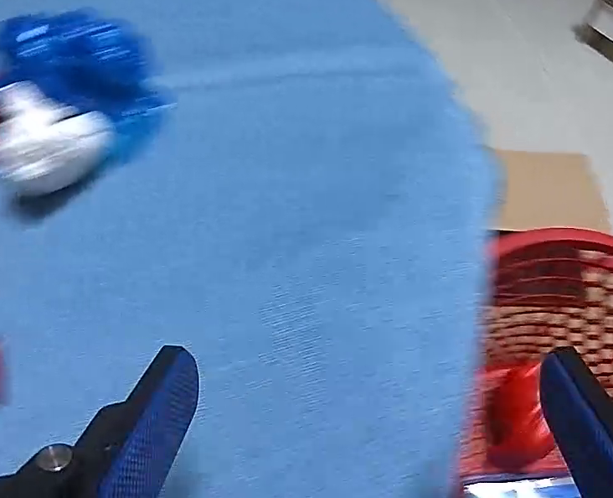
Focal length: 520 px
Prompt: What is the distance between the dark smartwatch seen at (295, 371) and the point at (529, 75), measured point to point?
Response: I can't spot any dark smartwatch.

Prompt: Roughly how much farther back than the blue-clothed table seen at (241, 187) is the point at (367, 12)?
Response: Roughly 9.9 centimetres.

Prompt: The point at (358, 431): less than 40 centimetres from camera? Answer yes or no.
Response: Yes.

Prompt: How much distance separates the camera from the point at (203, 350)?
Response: Roughly 19.6 centimetres.

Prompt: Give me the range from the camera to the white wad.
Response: Roughly 21.9 centimetres.

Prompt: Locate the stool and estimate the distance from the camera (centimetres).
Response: I can't tell, because I don't see any stool.

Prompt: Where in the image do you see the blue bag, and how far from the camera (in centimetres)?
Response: (74, 61), 24.4 centimetres

